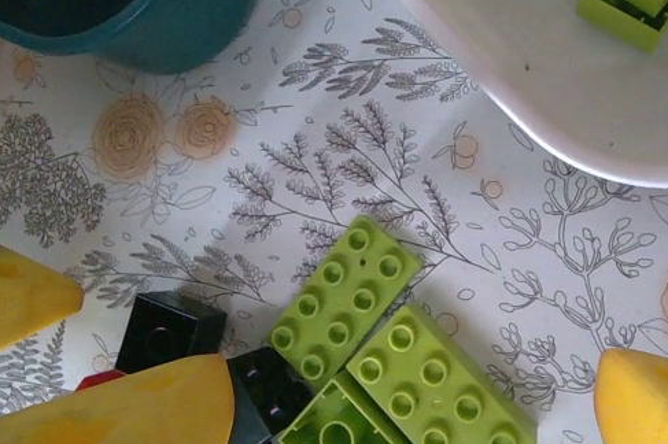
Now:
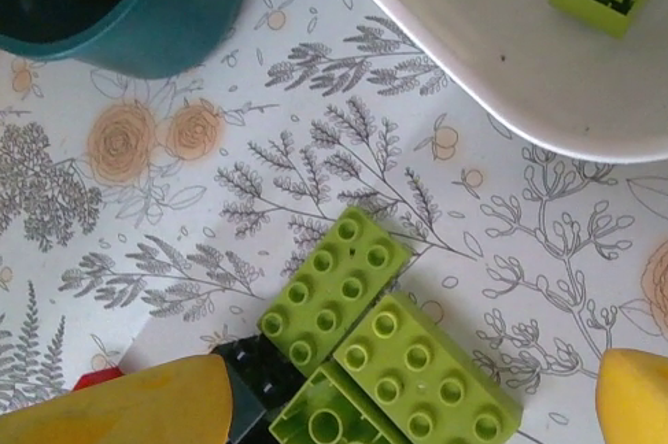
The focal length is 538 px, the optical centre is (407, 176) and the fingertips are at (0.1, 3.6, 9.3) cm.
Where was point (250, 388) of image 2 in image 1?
[257, 409]
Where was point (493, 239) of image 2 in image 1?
[511, 252]
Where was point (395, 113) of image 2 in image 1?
[414, 119]
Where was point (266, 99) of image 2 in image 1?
[280, 99]
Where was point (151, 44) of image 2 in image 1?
[162, 38]
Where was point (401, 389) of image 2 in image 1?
[416, 404]
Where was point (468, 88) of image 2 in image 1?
[493, 96]
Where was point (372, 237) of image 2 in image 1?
[383, 248]
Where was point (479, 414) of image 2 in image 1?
[495, 432]
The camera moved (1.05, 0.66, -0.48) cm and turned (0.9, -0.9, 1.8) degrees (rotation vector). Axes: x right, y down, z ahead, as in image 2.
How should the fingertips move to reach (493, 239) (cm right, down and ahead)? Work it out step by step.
Match in image 1: (511, 252)
Lens distortion: small
With the camera's turn undone = (511, 252) rotated by (-0.9, 0.9, -1.8) degrees = (523, 257)
Disparity in x = 523 − 493 = 30 px
Pixels from centre = 523 − 407 = 116 px
Depth = (focal length × move right − pixels from centre × move ahead) ÷ disparity = (538 × 1.05 − 116 × (-0.48)) ÷ 30 = (564.9 − (-55.68)) ÷ 30 = 620.58 ÷ 30 = 20.7 cm
Right of the camera = (x − centre x) × depth ÷ focal length = (493 − 407) × 20.7 ÷ 538 = 3.3 cm
Down from the camera = (y − centre y) × depth ÷ focal length = (239 − 176) × 20.7 ÷ 538 = 2.4 cm
From the fingertips = (right, down, depth) − fingertips = (3.3, 2.4, 20.7) − (0.1, 3.6, 9.3) = (3.2, -1.2, 11.4) cm
If I closed now, would that point be between the fingertips? no
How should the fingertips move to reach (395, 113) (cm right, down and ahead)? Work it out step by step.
Match in image 1: (414, 119)
Lens distortion: small
With the camera's turn undone = (414, 119) rotated by (-0.9, 0.9, -1.8) degrees = (421, 127)
Disparity in x = 421 − 395 = 26 px
Pixels from centre = 421 − 407 = 14 px
Depth = (focal length × move right − pixels from centre × move ahead) ÷ disparity = (538 × 1.05 − 14 × (-0.48)) ÷ 26 = (564.9 − (-6.72)) ÷ 26 = 571.62 ÷ 26 = 22.0 cm
Right of the camera = (x − centre x) × depth ÷ focal length = (395 − 407) × 22.0 ÷ 538 = -0.5 cm
Down from the camera = (y − centre y) × depth ÷ focal length = (113 − 176) × 22.0 ÷ 538 = -2.6 cm
From the fingertips = (right, down, depth) − fingertips = (-0.5, -2.6, 22.0) − (0.1, 3.6, 9.3) = (-0.6, -6.2, 12.7) cm
If I closed now, would that point be between the fingertips? no
